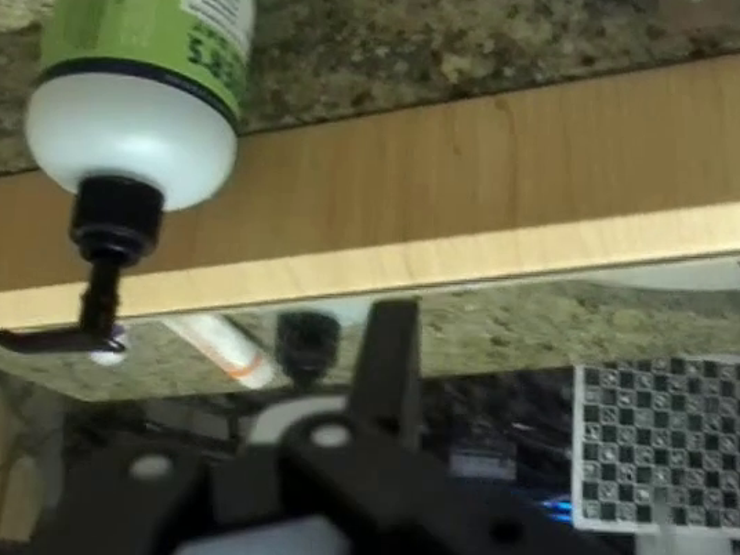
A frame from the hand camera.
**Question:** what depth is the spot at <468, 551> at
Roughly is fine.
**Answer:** about 9 centimeters

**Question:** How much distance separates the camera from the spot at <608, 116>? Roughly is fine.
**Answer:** about 32 centimeters

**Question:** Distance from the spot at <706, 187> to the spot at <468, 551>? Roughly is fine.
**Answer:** about 24 centimeters

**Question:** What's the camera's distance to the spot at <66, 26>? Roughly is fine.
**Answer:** about 34 centimeters

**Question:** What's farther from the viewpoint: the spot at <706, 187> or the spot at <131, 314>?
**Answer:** the spot at <131, 314>

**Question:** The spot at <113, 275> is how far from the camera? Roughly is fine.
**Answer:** about 33 centimeters

